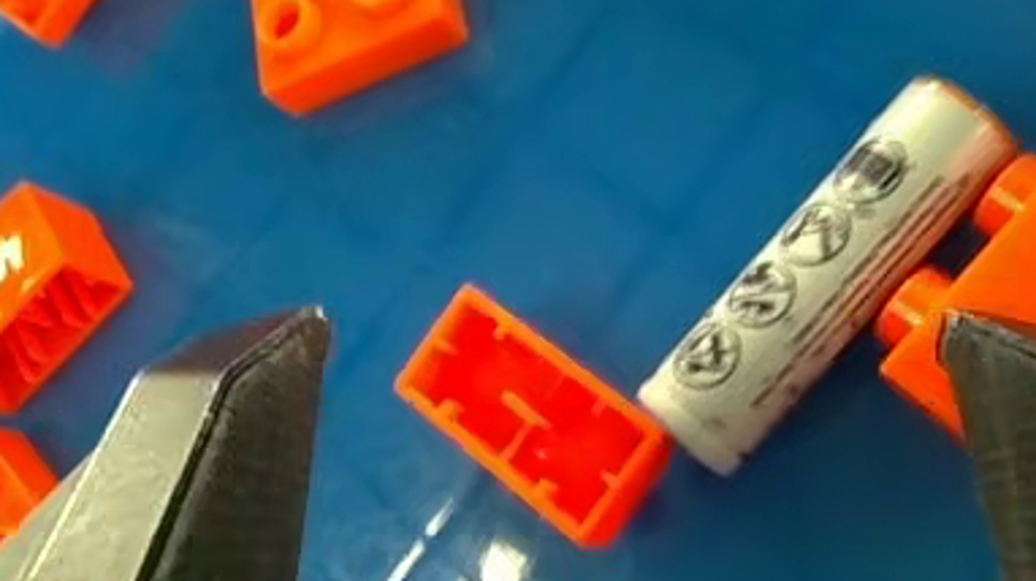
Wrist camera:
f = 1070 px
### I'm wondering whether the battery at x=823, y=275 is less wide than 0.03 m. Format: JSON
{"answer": true}

